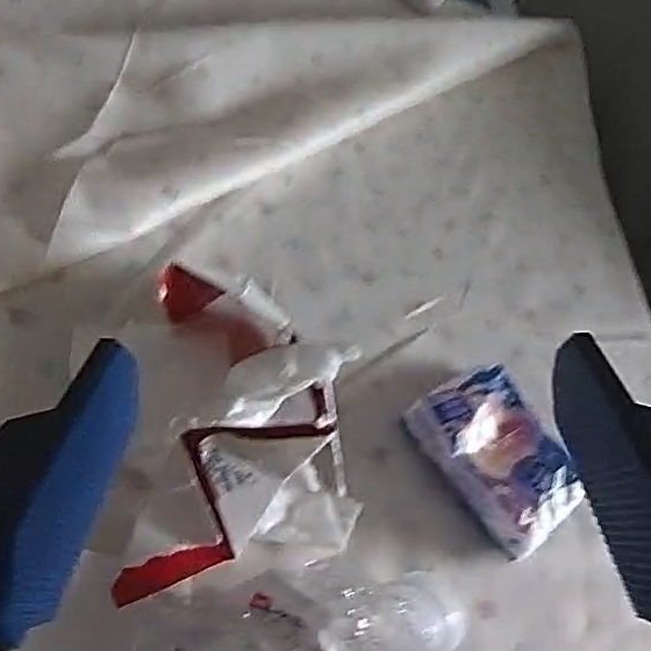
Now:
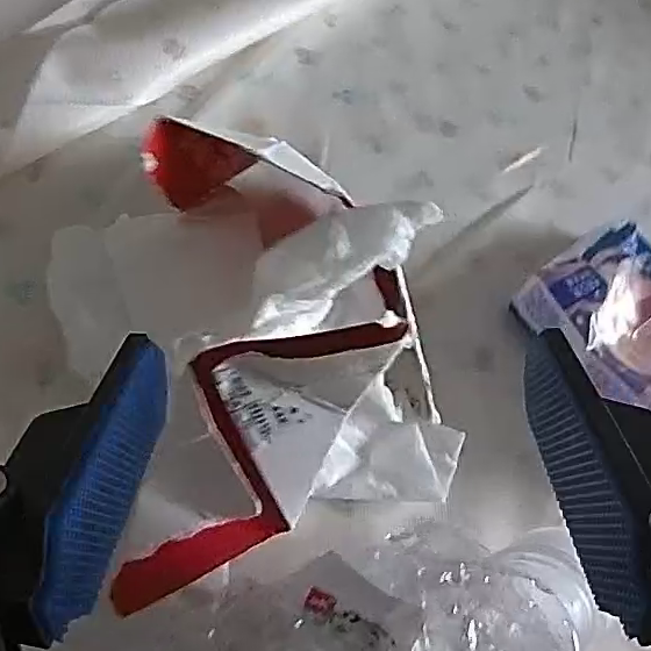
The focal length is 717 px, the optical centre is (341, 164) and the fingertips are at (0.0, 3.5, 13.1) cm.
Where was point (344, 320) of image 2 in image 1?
[287, 418]
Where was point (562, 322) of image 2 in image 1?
[437, 434]
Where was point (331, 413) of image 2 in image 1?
[273, 480]
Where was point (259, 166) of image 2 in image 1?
[228, 296]
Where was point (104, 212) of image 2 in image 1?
[111, 316]
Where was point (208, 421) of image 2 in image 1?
[192, 476]
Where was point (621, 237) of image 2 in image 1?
[490, 376]
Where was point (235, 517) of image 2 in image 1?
[202, 544]
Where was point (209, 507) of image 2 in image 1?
[186, 535]
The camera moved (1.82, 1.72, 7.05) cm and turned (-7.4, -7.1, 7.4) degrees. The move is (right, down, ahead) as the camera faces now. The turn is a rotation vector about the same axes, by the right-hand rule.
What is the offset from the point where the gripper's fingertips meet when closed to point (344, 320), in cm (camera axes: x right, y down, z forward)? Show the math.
Match in image 1: (287, 418)
Lens distortion: small
Corrected for the turn = (287, 418) rotated by (7.4, 7.1, -7.4) degrees = (402, 317)
Shift in x = 402 − 344 = 58 px
Pixels from centre = 402 − 341 = 61 px
Depth = (focal length × move right − pixels from centre × move ahead) ÷ shift = (717 × 1.82 − 61 × 7.05) ÷ 58 = (1304.94 − 430.05) ÷ 58 = 874.89 ÷ 58 = 15.1 cm
Right of the camera = (x − centre x) × depth ÷ focal length = (344 − 341) × 15.1 ÷ 717 = 0.1 cm
Down from the camera = (y − centre y) × depth ÷ focal length = (320 − 164) × 15.1 ÷ 717 = 3.3 cm
From the fingertips = (right, down, depth) − fingertips = (0.1, 3.3, 15.1) − (0.0, 3.5, 13.1) = (0.1, -0.2, 2.0) cm
Would closing now pinch that exact spot? no
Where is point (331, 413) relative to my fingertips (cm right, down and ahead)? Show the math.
Match in image 1: (273, 480)
Lens distortion: large, but it mostly cancels out here
Corrected for the turn = (273, 480) rotated by (7.4, 7.1, -7.4) degrees = (397, 375)
Shift in x = 397 − 331 = 66 px
Pixels from centre = 397 − 341 = 56 px
Depth = (focal length × move right − pixels from centre × move ahead) ÷ shift = (717 × 1.82 − 56 × 7.05) ÷ 66 = (1304.94 − 394.8) ÷ 66 = 910.14 ÷ 66 = 13.8 cm
Right of the camera ≈ -0.2 cm
Down from the camera ≈ 5.0 cm
From the fingertips = (right, down, depth) − fingertips = (-0.2, 5.0, 13.8) − (0.0, 3.5, 13.1) = (-0.2, 1.5, 0.7) cm
Would closing now pinch that exact spot? maybe
